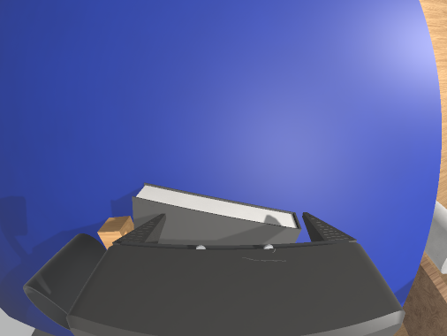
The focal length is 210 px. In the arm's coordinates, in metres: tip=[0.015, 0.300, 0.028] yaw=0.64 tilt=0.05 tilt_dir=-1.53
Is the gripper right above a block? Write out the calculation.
Block: pixel (115, 229)
Going straight down, the gripper lands at: (234, 196)
Error right in the picture: about -0.110 m
Error up in the picture: about -0.024 m
Picture right, in the arm's axes = (cos(yaw), sin(yaw)) = (cos(0.64), sin(0.64)) = (0.802, 0.597)
Picture up, in the arm's axes = (-sin(yaw), cos(yaw)) = (-0.597, 0.802)
Move = error right * picture right + error up * picture up = -0.110 * (0.802, 0.597) + (-0.024) * (-0.597, 0.802) = (-0.074, -0.085) m
Target = tip + move = (0.015, 0.300) + (-0.074, -0.085) = (-0.059, 0.215) m
Distance to move = sqrt((-0.074)^2 + (-0.085)^2) = 0.113 m
Lined up (within 0.02 m)? 0.113 >= 0.02, so no
